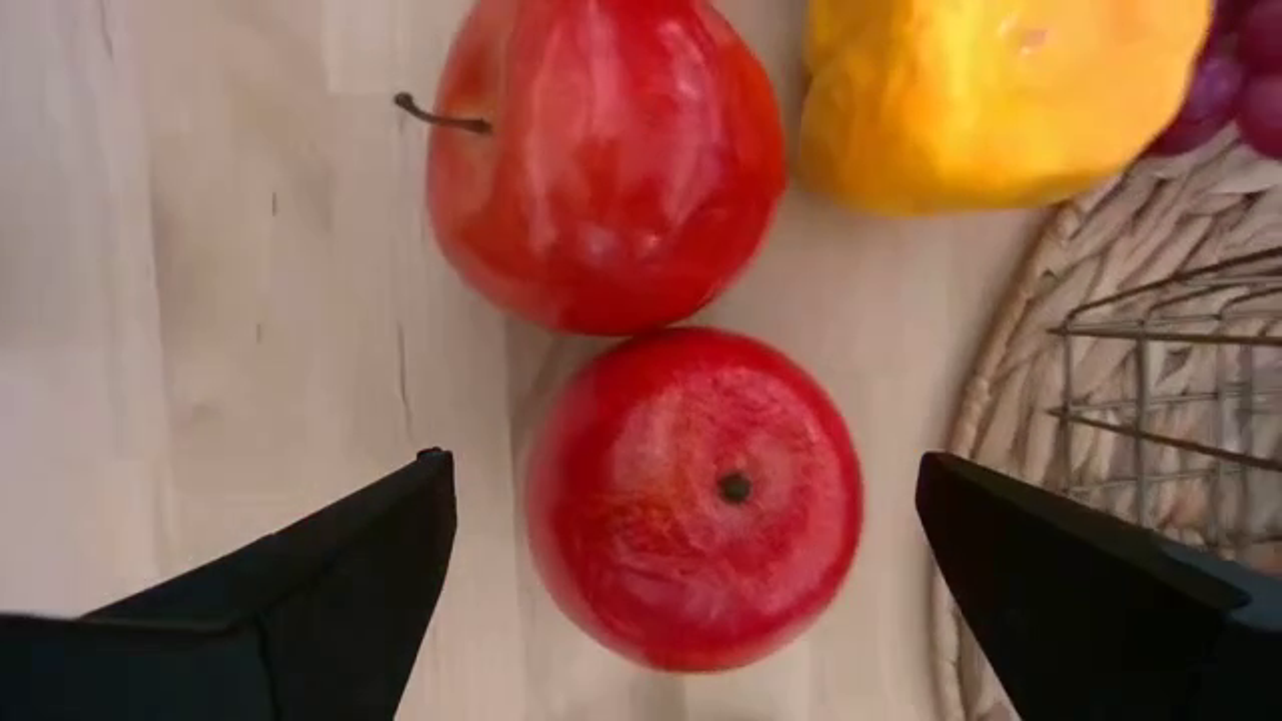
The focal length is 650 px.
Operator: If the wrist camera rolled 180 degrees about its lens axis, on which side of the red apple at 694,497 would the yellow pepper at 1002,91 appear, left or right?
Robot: left
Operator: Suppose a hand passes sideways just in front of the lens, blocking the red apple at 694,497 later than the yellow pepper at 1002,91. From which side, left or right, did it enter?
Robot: right
